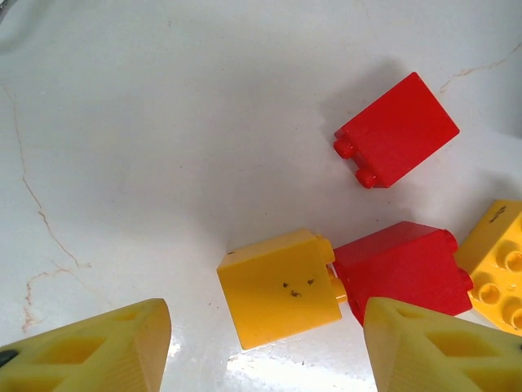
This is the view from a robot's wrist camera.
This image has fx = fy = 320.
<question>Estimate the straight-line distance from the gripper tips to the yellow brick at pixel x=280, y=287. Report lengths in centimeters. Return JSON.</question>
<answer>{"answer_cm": 2.2}</answer>
